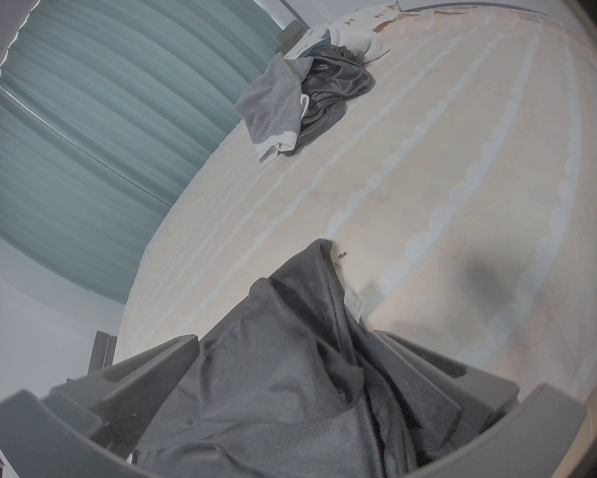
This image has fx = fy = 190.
Question: Which one's nearer, the spot at pixel 192,108 or the spot at pixel 147,287? Format: JSON
Answer: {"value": "spot at pixel 147,287"}

Question: I'm trying to figure out how much farther back the spot at pixel 166,149 is than the spot at pixel 344,294. Any idea, in m? Format: JSON
Answer: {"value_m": 1.037}

Question: Now determine: the spot at pixel 339,375 or the spot at pixel 332,214, which is farther from the camera? Format: JSON
Answer: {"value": "spot at pixel 332,214"}

